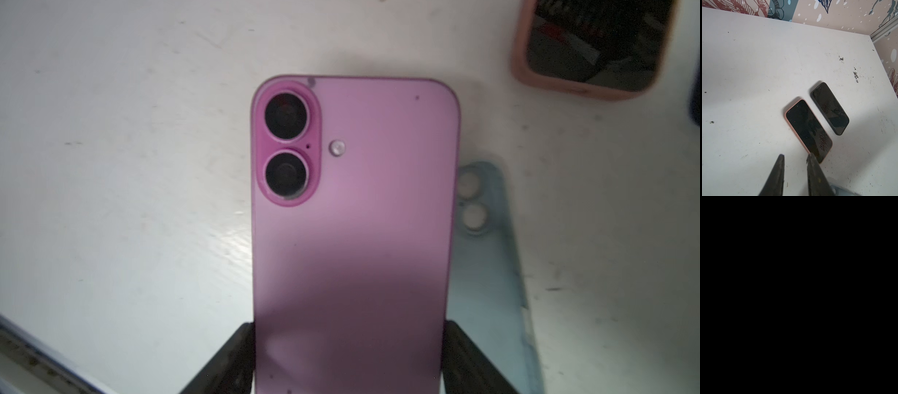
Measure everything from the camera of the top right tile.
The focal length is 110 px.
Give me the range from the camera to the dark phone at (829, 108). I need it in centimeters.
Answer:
33.5 cm.
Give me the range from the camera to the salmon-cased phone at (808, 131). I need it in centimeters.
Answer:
28.0 cm.
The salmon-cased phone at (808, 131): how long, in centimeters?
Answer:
I make the salmon-cased phone at (808, 131) about 14.6 cm.
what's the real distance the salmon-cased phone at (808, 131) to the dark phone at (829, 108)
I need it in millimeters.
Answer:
I get 101 mm.
